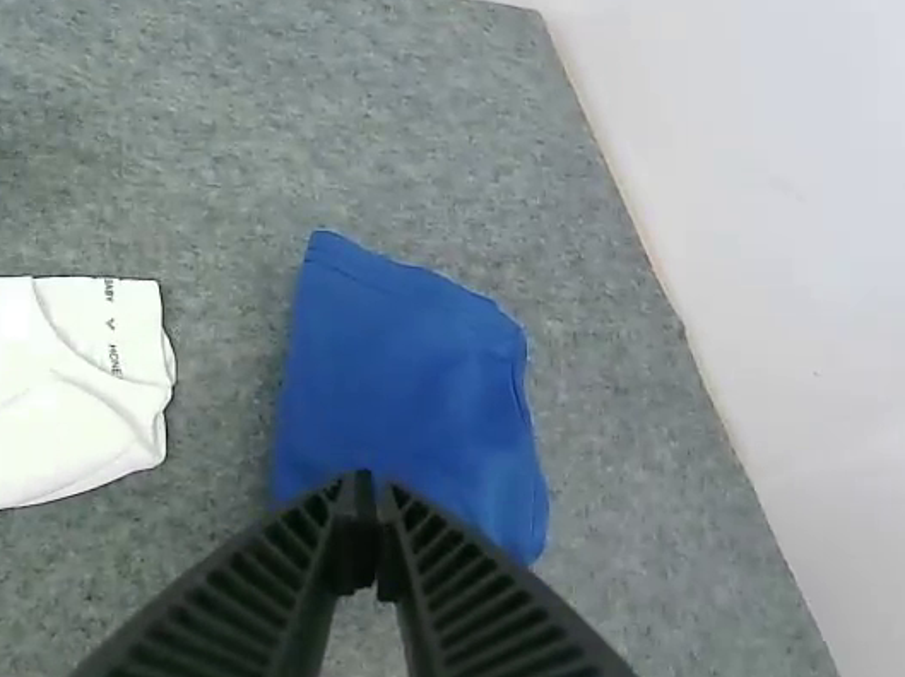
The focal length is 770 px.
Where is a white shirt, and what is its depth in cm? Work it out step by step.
Pixel: (19, 392)
Endpoints: (20, 277), (20, 505)
Size in the image = 505 − 277 = 228 px
True size ≈ 10.6 cm
Depth = focal length × true size ÷ size in the image = 770 × 10.6 ÷ 228 = 35.8 cm
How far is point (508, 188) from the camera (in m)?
0.539
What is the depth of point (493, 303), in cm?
47.1
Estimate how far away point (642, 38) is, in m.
0.566
